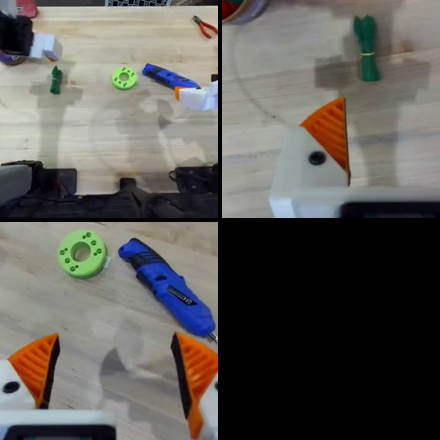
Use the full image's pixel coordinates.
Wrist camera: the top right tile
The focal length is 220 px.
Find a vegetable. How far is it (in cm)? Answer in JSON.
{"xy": [365, 49], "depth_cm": 33.9}
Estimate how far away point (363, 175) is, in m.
0.413
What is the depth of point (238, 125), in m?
0.382
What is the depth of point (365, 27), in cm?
33.1
